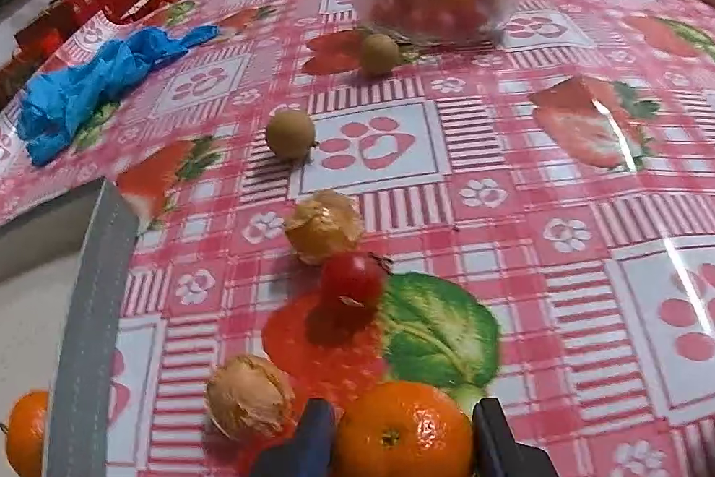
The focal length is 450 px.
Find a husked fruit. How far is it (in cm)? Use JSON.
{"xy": [323, 228], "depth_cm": 15.6}
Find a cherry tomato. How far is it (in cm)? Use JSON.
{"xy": [350, 278], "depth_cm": 14.7}
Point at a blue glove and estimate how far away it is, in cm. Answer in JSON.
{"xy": [97, 87], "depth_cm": 28.6}
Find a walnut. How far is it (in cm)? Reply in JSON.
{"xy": [247, 395], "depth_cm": 12.6}
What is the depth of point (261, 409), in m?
0.13
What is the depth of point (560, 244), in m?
0.17
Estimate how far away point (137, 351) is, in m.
0.16
